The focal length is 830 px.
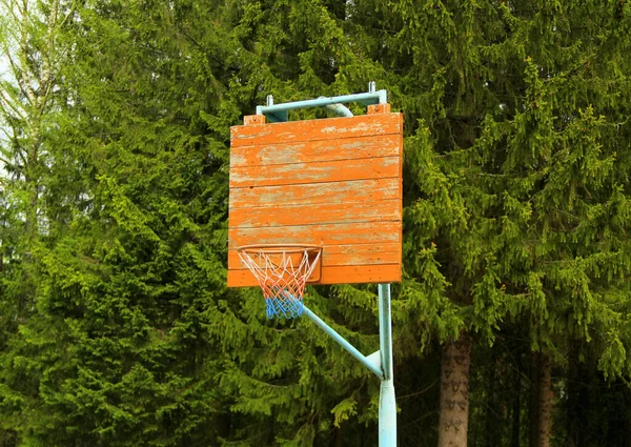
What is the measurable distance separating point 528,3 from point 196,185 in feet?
18.5

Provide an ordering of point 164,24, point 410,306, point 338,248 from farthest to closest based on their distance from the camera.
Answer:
point 164,24 → point 410,306 → point 338,248

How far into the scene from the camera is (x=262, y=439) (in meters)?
12.2

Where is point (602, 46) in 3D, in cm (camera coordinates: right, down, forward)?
(331, -204, 962)

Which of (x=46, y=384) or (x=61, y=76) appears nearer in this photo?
(x=46, y=384)

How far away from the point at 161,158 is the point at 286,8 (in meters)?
3.06

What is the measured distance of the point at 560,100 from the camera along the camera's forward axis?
31.5 feet

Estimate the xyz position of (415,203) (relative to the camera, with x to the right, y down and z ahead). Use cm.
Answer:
(116, -23, 959)

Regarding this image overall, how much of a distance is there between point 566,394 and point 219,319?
10.6 m

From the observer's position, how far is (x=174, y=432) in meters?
12.3

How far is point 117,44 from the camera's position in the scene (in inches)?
547

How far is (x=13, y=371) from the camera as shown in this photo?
14.7m

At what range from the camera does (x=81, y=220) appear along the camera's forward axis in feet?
44.6

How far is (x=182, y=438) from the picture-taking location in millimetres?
12820

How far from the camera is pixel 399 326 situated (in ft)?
31.3

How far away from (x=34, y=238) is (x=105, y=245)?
323cm

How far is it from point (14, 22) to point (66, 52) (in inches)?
47.6

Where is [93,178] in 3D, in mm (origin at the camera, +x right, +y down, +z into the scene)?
(-3752, -763, 14039)

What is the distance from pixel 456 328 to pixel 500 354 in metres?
6.52

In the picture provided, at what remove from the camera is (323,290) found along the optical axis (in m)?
10.8

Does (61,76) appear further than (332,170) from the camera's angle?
Yes

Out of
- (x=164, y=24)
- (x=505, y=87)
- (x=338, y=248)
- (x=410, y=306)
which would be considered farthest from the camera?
(x=164, y=24)
